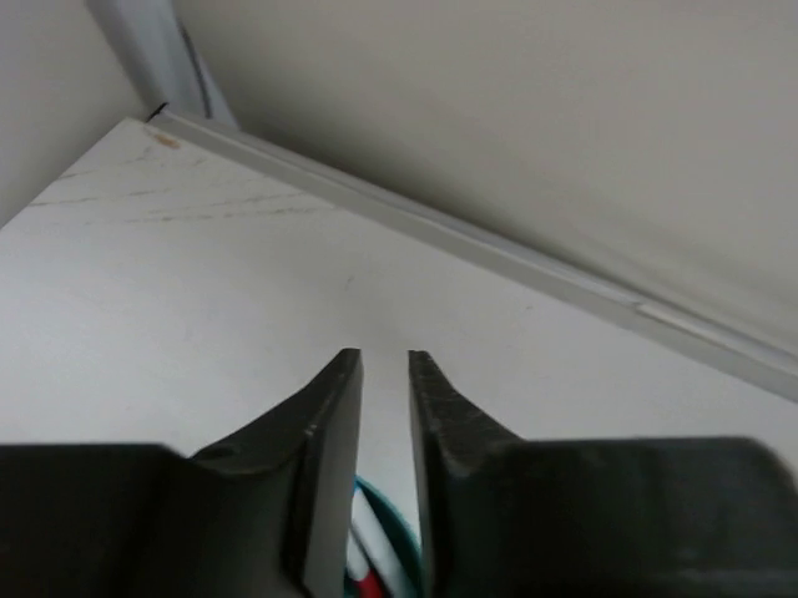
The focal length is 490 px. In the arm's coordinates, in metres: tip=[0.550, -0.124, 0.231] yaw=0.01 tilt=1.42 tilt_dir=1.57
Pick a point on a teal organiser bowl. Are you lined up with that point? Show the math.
Teal organiser bowl: at (400, 535)
Spot straight below the gripper: (374, 487)
Offset right in the picture ≈ 0.013 m
Offset up in the picture ≈ -0.038 m
Picture right, in the arm's axes = (cos(yaw), sin(yaw)) = (cos(0.01), sin(0.01)) = (1.000, 0.010)
Picture up, in the arm's axes = (-sin(yaw), cos(yaw)) = (-0.010, 1.000)
Move = offset right × picture right + offset up × picture up = 0.013 × (1.000, 0.010) + (-0.038) × (-0.010, 1.000) = (0.013, -0.038) m
Target = tip + move = (0.550, -0.124) + (0.013, -0.038) = (0.563, -0.162) m
Distance to move = √(0.013² + (-0.038)²) = 0.040 m
Lined up (within 0.02 m)? 0.040 ≥ 0.02, so no
